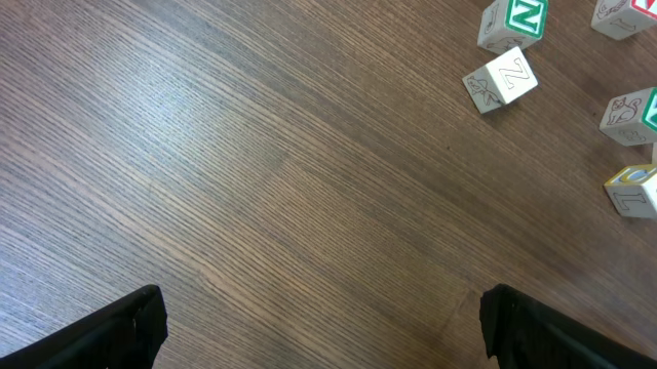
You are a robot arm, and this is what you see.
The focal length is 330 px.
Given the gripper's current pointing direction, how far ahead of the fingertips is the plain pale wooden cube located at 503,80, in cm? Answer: 16.2
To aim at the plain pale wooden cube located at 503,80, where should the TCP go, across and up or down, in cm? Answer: 11.8 to the right, then 3.7 up
